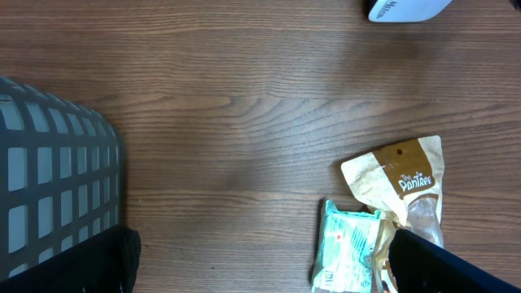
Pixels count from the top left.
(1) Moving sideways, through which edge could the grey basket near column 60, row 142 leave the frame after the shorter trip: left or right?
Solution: left
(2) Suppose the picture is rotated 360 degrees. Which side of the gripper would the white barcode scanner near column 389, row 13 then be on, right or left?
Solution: right
